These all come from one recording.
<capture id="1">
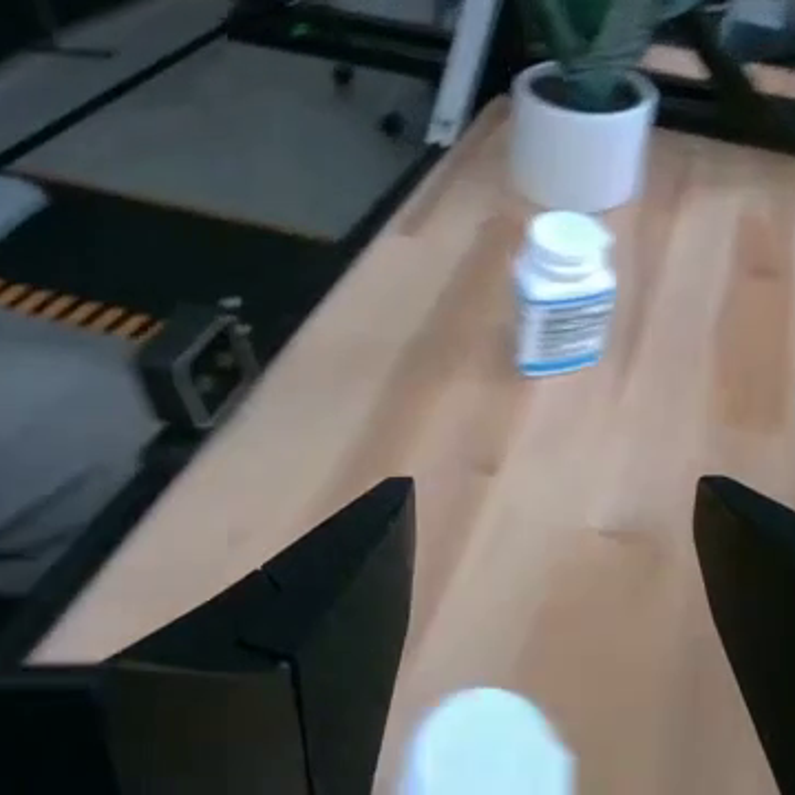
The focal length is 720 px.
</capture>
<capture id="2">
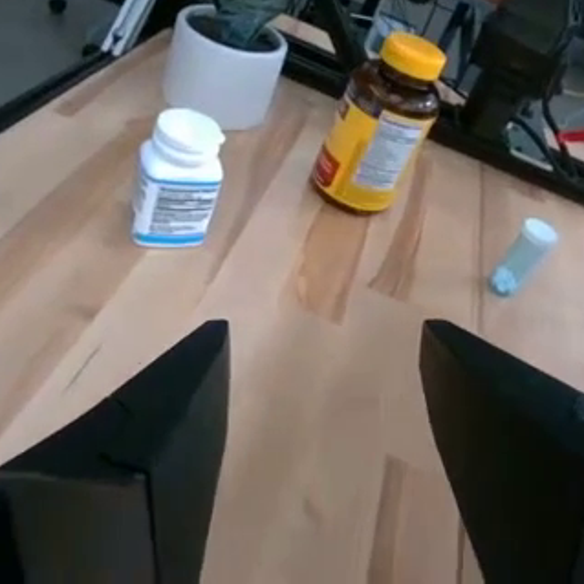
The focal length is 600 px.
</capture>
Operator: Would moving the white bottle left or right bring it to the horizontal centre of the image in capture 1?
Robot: left
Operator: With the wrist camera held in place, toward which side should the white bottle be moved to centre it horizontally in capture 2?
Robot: right
